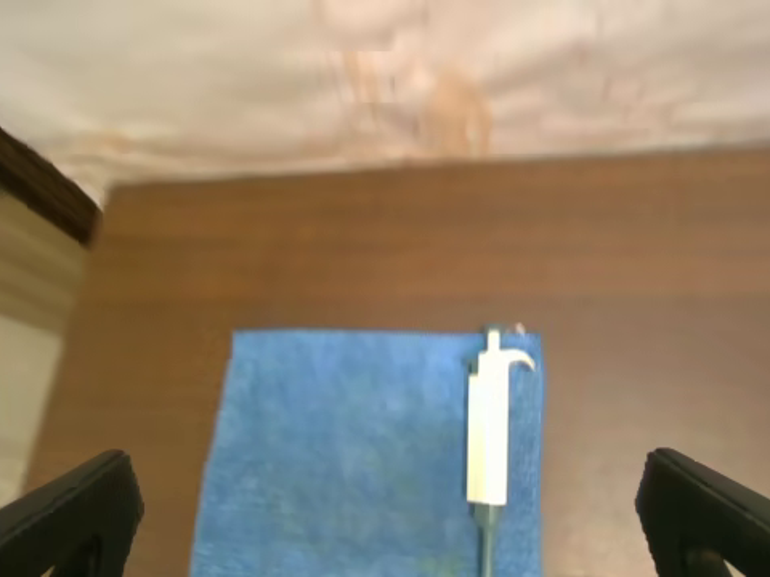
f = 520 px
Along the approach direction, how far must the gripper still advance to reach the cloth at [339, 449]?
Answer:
Approximately 272 mm.
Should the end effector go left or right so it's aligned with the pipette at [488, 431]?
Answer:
Right.
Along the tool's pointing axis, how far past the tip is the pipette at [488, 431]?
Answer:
Approximately 259 mm.
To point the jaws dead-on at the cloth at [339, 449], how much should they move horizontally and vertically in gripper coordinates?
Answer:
Left: 50 mm; down: 254 mm.
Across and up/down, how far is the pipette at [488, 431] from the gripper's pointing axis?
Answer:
Right: 74 mm; down: 216 mm.
